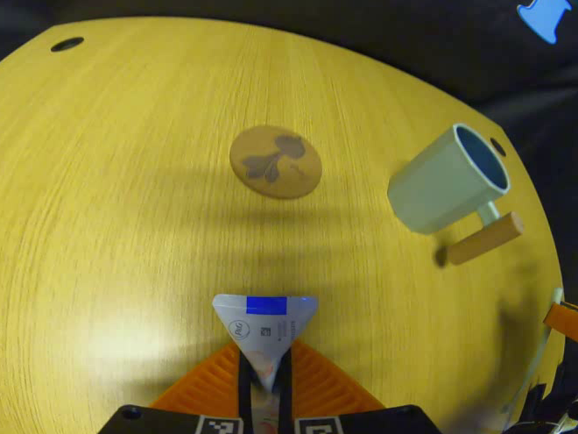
In camera coordinates, the white toothpaste tube @ column 264, row 319 has a depth of 12.2 centimeters.
Between the wooden handle @ column 505, row 230 and the brown coaster @ column 276, row 161, the greater distance from the camera belongs to the brown coaster.
Width-wise, the brown coaster @ column 276, row 161 comes in at 8.2 centimeters.
